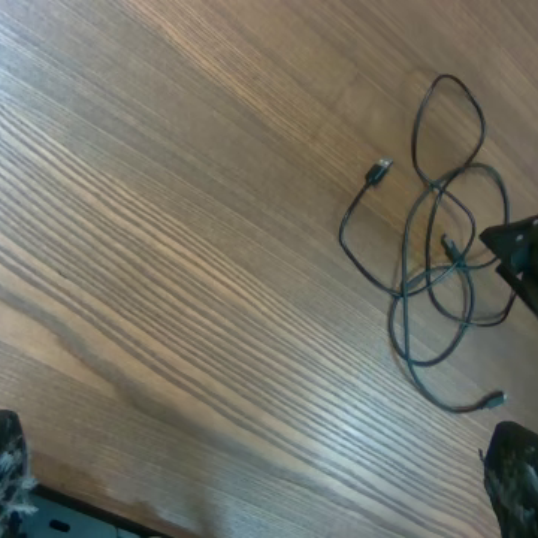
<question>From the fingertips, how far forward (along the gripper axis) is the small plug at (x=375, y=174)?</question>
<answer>around 0.400 m</answer>
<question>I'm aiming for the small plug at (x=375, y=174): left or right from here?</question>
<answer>right</answer>
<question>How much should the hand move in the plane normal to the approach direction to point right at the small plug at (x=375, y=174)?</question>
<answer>right: 0.111 m and down: 0.053 m</answer>
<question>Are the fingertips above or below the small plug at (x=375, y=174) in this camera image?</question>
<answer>below</answer>
